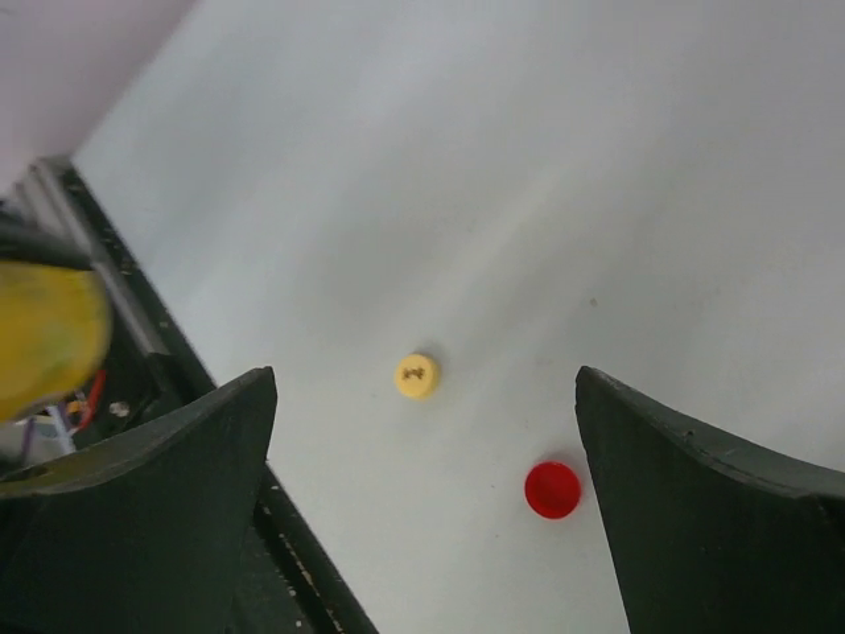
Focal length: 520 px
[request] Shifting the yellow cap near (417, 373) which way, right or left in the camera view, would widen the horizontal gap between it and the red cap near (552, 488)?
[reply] left
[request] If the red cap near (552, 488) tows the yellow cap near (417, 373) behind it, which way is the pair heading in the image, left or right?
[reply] right
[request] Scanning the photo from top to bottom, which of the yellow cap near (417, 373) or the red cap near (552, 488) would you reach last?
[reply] the red cap
